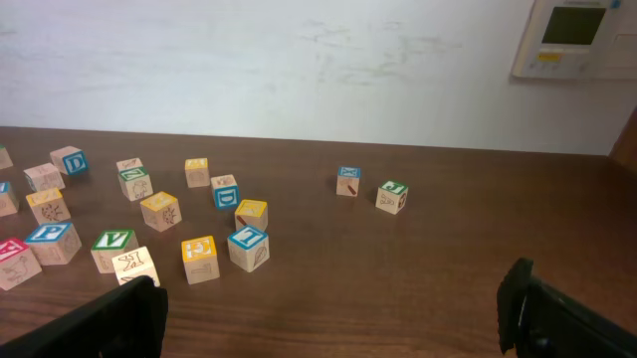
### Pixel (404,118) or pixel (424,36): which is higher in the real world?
pixel (424,36)

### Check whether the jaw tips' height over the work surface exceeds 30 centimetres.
no

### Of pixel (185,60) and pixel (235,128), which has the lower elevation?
pixel (235,128)

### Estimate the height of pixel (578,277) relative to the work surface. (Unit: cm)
approximately 0.0 centimetres

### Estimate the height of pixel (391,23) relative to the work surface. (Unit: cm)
approximately 21.7 centimetres

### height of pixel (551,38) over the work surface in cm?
approximately 20.9 centimetres

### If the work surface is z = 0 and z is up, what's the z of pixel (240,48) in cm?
approximately 16.7 centimetres

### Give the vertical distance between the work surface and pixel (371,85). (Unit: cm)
approximately 11.3 centimetres

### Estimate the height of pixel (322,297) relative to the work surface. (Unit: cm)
approximately 0.0 centimetres

